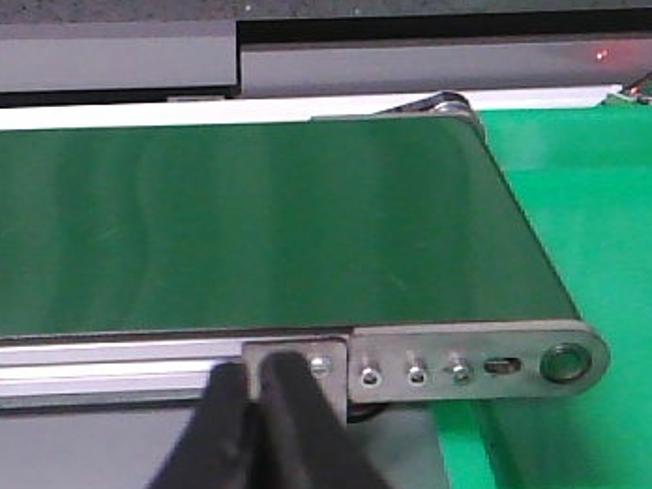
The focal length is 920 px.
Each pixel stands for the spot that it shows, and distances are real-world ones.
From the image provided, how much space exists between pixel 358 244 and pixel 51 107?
328 millimetres

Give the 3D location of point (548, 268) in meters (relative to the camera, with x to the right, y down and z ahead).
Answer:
(0.075, 0.008, 0.324)

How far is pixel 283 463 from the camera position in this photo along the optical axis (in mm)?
89

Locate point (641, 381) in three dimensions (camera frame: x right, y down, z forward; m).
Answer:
(0.122, 0.052, 0.377)

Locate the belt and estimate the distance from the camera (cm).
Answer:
[70,227], 34.0 cm

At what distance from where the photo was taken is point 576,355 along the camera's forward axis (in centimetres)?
30.0

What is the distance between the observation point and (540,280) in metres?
0.317

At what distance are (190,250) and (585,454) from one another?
0.517 feet

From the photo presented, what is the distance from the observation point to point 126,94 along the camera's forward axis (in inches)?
23.52

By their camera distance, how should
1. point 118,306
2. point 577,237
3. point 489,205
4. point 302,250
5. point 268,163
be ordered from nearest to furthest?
1. point 118,306
2. point 302,250
3. point 489,205
4. point 268,163
5. point 577,237

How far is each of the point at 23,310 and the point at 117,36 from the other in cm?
31.1

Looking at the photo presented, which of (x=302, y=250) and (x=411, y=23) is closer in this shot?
(x=302, y=250)

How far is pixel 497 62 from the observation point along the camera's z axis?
61.2 centimetres

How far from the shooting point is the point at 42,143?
15.53 inches

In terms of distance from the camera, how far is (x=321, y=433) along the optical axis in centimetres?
9.4

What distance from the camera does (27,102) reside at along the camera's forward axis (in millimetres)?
589

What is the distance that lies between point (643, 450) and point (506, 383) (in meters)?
0.076

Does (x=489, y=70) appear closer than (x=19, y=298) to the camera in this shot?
No
